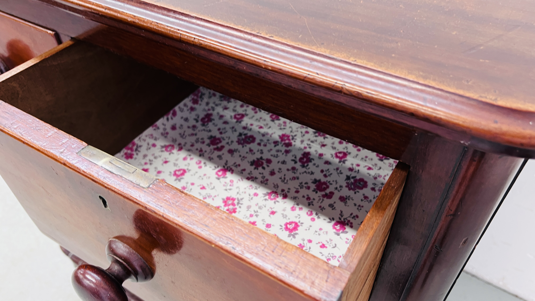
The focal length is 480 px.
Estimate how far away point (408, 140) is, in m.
0.332
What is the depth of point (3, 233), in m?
0.640
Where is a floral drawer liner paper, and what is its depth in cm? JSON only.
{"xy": [265, 169], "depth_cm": 58.7}
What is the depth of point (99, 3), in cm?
39.0
